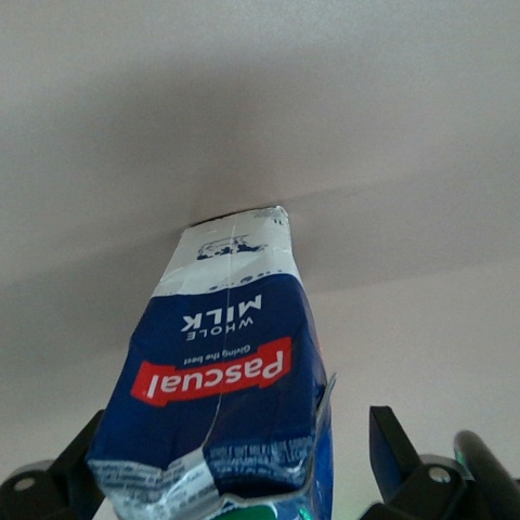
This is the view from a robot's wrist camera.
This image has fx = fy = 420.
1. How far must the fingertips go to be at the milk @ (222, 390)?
0.036 m
